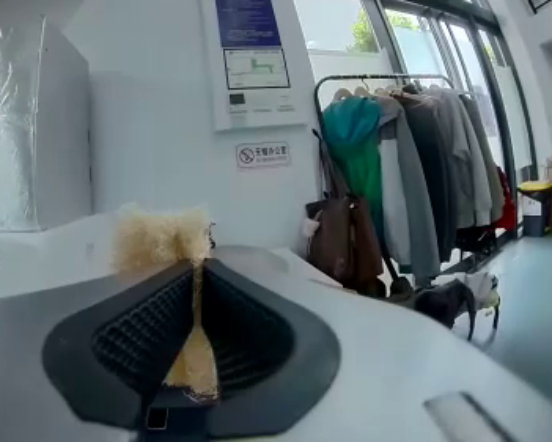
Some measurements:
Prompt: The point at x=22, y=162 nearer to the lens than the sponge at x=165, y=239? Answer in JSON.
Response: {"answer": false}

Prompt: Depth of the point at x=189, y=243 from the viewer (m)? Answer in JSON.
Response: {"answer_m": 0.113}

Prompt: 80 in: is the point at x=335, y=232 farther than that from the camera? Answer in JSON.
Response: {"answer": false}

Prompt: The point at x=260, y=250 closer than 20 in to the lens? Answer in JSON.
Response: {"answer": false}

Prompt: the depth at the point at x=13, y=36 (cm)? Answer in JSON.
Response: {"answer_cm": 27.2}

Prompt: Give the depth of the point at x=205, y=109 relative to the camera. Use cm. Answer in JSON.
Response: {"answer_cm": 91.2}

